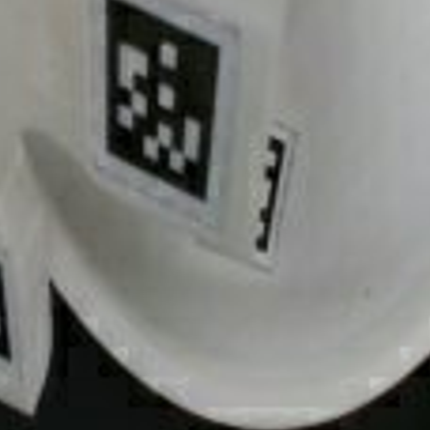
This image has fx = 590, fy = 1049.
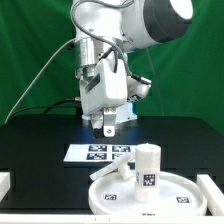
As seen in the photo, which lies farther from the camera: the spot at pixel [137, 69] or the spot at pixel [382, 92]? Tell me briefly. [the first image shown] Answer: Probably the spot at pixel [382, 92].
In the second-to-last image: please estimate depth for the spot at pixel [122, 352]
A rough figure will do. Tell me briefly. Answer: Its depth is about 16 centimetres.
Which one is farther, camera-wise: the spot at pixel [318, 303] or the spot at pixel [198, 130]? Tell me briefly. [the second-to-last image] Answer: The spot at pixel [318, 303] is deeper.
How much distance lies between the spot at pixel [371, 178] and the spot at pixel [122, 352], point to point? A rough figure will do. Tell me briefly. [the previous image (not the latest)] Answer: Around 9 centimetres, point to point.
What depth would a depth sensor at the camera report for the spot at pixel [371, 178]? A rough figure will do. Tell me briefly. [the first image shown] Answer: It's about 19 centimetres away.
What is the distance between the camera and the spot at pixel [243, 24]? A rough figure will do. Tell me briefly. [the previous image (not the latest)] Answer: I'd estimate 10 centimetres.
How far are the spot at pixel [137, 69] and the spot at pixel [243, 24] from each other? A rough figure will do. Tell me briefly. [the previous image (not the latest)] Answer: Approximately 2 centimetres.
